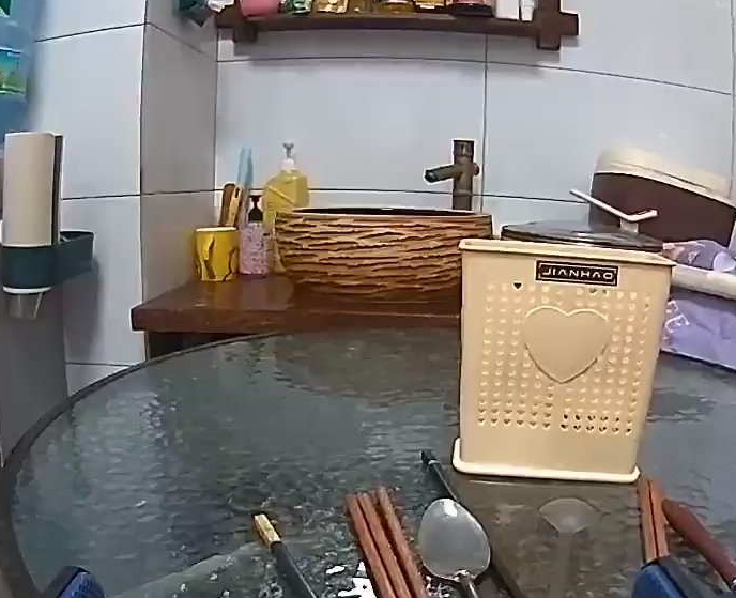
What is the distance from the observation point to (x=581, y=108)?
136.2 cm

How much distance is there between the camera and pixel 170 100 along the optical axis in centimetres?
115.6

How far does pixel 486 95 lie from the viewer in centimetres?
137.4

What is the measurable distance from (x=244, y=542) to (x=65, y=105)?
0.958 meters

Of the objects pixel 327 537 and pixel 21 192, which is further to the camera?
pixel 21 192

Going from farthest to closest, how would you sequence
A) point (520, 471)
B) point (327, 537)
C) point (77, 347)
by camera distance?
point (77, 347) → point (520, 471) → point (327, 537)

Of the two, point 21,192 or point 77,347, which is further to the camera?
point 77,347

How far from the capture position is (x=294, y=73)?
1394mm

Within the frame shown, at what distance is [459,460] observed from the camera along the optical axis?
0.445m

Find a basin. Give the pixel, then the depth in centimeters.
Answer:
(383, 248), 100.9 centimeters

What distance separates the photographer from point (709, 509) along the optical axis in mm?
378

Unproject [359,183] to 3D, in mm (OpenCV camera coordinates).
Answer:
(-17, -253, 1424)

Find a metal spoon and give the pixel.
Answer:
[463, 564]

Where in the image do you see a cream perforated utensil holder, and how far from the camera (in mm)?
(562, 361), 412 mm

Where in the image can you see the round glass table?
(180, 451)

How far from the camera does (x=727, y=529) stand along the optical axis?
351mm

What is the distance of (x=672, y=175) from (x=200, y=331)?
35.62 inches

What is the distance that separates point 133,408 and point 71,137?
69.3 centimetres

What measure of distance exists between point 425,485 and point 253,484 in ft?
0.376

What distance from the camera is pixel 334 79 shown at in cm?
139.1

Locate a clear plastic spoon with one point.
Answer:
(560,569)

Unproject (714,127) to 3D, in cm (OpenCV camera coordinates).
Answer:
(79.5, -41.8, 134.0)
